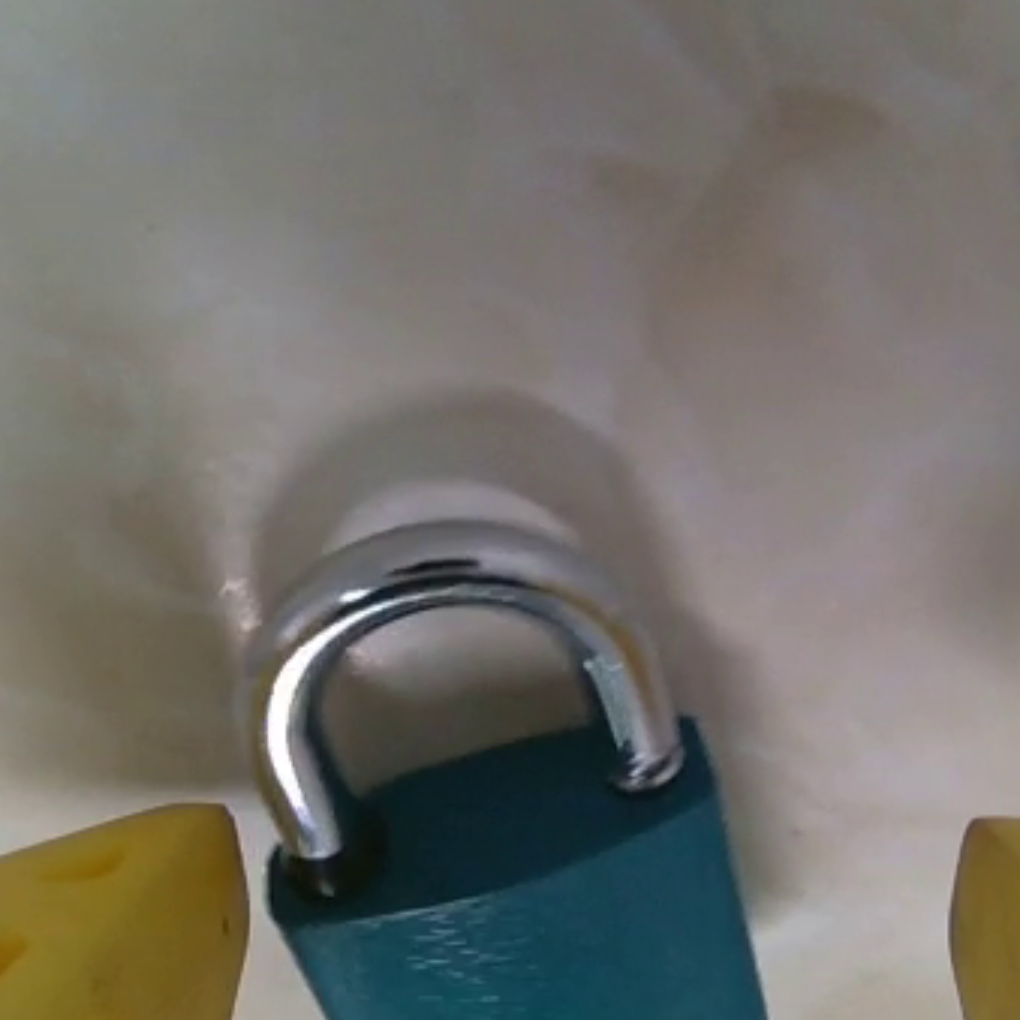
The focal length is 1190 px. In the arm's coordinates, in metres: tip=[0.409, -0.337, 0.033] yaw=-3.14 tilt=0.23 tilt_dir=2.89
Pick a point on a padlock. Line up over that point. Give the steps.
Padlock: at (522, 943)
Where the gripper would land: (601, 872)
Gap right in the image ≈ -0.007 m
Gap up in the image ≈ -0.004 m
Image right, in the arm's axes = (cos(yaw), sin(yaw)) = (cos(-3.14), sin(-3.14)) = (-1.000, -0.002)
Image up, in the arm's axes = (-sin(yaw), cos(yaw)) = (0.002, -1.000)
Move = gap right * image right + gap up * image up = -0.007 * (-1.000, -0.002) + (-0.004) * (0.002, -1.000) = (0.007, 0.004) m
New position = tip + move = (0.409, -0.337) + (0.007, 0.004) = (0.416, -0.333) m
Distance to move = sqrt(0.007^2 + 0.004^2) = 0.008 m
Lined up before the move (within 0.02 m)? 0.008 < 0.02, so yes
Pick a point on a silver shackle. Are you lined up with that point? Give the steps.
Silver shackle: at (437, 627)
Where the gripper would land: (601, 872)
Gap right in the image ≈ -0.010 m
Gap up in the image ≈ 0.016 m
Image right, in the arm's axes = (cos(yaw), sin(yaw)) = (cos(-3.14), sin(-3.14)) = (-1.000, -0.002)
Image up, in the arm's axes = (-sin(yaw), cos(yaw)) = (0.002, -1.000)
Move = gap right * image right + gap up * image up = -0.010 * (-1.000, -0.002) + 0.016 * (0.002, -1.000) = (0.010, -0.016) m
New position = tip + move = (0.409, -0.337) + (0.010, -0.016) = (0.419, -0.353) m
Distance to move = sqrt(0.010^2 + (-0.016)^2) = 0.019 m
Lined up (within 0.02 m)? 0.019 < 0.02, so yes
